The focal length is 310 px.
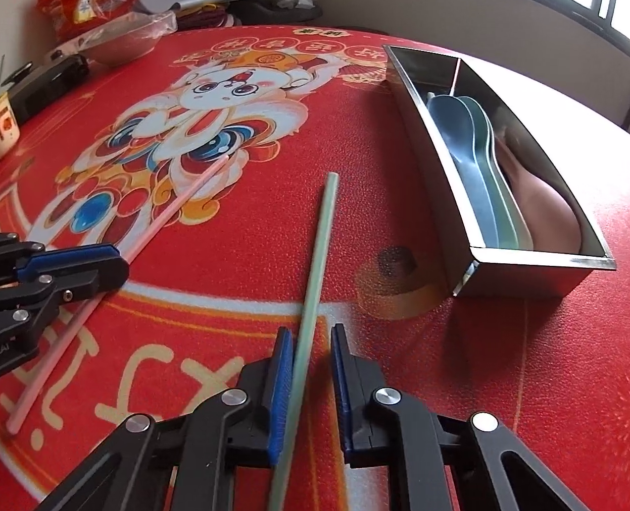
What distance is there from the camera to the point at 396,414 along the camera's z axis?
7.1 cm

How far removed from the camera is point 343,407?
0.260 feet

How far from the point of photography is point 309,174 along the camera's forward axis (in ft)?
0.644

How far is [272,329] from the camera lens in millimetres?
134

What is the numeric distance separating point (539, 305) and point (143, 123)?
353mm

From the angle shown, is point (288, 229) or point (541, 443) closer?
point (541, 443)

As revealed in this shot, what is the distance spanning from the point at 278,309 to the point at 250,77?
0.936ft

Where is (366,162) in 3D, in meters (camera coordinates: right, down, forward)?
(0.035, -0.063, 0.205)

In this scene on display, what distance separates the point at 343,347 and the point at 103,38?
680 millimetres

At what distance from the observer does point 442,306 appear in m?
0.140

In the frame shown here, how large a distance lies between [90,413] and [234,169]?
0.172m

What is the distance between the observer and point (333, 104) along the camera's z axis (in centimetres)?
25.8

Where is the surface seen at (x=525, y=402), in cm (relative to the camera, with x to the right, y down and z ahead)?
(9.8, 6.7, 10.8)

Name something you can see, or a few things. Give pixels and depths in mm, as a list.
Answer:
- metal tray (538,260): 106 mm
- blue spoon (457,130): 200 mm
- pink spoon (547,201): 143 mm
- green chopstick (315,272): 148 mm
- green spoon (487,138): 188 mm

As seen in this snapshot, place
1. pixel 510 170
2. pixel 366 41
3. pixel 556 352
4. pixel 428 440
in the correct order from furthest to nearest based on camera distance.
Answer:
pixel 366 41
pixel 510 170
pixel 556 352
pixel 428 440

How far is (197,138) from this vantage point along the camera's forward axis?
0.229m

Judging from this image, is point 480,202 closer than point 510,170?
Yes

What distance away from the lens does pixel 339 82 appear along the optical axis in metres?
0.290
